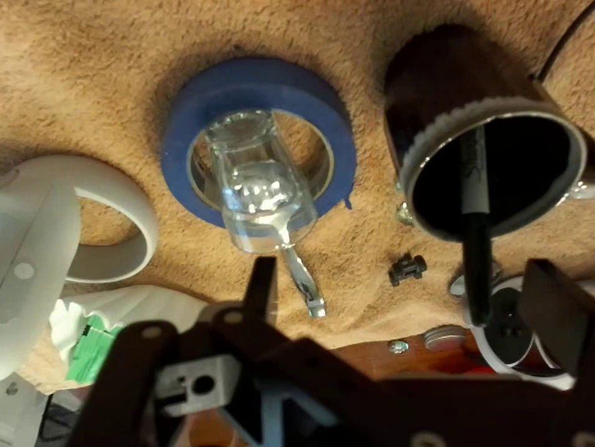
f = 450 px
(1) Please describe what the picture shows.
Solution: The picture shows a tan, towel-like surface holding a roll of blue tape, a clear glass with a metal utensil in it, a dark mug containing a marker, and white devices near the edges, with dark gripper parts in the foreground.
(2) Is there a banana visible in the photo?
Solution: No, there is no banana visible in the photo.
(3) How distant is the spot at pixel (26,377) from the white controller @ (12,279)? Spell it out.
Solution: Thirty-one centimetres.
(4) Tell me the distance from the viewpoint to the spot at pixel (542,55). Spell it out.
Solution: Twenty-three centimetres.
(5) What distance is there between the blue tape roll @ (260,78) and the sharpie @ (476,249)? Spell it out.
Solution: Thirteen centimetres.
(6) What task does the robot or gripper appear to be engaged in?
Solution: Handling tabletop objects
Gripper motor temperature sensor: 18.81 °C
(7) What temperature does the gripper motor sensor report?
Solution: The gripper motor sensor reports a temperature of 18.81 °C.
